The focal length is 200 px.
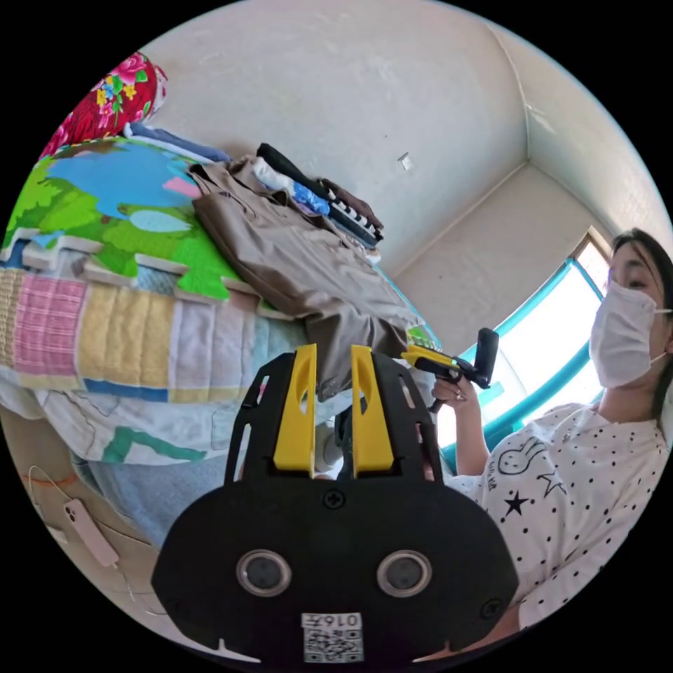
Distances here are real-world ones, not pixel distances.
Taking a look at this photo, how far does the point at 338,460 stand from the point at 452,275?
5.855 feet

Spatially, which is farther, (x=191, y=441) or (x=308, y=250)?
(x=308, y=250)

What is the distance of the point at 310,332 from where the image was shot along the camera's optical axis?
223mm

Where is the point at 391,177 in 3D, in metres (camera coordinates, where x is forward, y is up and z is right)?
(0.954, 1.040, 0.329)

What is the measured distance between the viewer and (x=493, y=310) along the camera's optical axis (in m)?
1.397

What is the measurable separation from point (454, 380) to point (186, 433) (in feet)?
1.326

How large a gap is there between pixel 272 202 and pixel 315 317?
475 millimetres

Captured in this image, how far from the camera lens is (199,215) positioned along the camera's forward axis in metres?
0.156

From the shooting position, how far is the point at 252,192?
16.02 inches

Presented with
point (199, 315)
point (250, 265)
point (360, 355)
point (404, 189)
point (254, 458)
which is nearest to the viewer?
point (254, 458)

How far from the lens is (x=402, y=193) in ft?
3.605

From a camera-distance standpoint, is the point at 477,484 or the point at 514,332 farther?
the point at 514,332

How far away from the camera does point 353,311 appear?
0.826ft

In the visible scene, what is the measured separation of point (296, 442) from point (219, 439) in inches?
6.13

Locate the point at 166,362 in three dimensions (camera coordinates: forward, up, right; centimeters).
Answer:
(11.2, -1.4, -12.7)

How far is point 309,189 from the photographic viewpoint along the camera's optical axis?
1.934ft

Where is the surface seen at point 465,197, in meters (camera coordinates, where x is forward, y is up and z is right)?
(1.295, 1.339, 1.166)

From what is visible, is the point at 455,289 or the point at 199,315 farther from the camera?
the point at 455,289

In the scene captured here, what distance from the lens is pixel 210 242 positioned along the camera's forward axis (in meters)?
0.154

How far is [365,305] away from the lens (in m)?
0.342

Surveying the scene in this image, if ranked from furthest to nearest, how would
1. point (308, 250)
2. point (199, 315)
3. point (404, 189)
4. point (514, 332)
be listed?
point (514, 332) → point (404, 189) → point (308, 250) → point (199, 315)

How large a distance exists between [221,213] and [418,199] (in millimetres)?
1562

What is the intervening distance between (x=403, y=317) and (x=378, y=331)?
239mm
